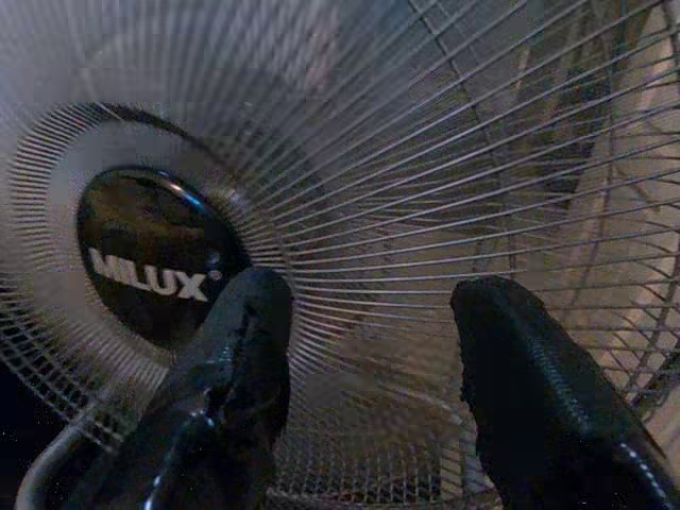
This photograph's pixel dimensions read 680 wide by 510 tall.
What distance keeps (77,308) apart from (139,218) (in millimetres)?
97

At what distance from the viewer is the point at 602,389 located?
0.06m

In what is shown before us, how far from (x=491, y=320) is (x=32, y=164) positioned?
7.67 inches

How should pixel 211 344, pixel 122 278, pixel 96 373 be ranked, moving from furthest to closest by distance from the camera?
pixel 96 373 → pixel 122 278 → pixel 211 344

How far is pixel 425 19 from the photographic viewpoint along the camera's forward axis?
115 mm

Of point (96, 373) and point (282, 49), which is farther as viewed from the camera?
point (96, 373)

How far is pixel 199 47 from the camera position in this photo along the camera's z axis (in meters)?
0.14

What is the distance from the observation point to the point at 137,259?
6.73 inches

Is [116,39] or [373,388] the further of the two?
[373,388]

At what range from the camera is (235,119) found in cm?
14.5

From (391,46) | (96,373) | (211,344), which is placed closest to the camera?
(211,344)

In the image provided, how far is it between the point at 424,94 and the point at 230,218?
0.08 meters

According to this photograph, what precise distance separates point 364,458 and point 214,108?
177 mm

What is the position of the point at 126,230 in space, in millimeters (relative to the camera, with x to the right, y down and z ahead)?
(-84, -8, 169)

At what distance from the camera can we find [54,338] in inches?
9.79

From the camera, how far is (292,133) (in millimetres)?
142

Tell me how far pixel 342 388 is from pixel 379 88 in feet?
0.45

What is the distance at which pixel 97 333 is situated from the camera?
0.23m

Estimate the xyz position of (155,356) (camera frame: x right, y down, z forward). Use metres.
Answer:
(-0.091, 0.052, 0.212)

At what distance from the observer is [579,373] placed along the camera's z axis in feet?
0.21

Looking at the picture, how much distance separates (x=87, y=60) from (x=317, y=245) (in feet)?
0.34

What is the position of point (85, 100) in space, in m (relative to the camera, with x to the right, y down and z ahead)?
(-0.095, -0.056, 0.161)

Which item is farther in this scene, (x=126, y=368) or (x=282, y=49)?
(x=126, y=368)
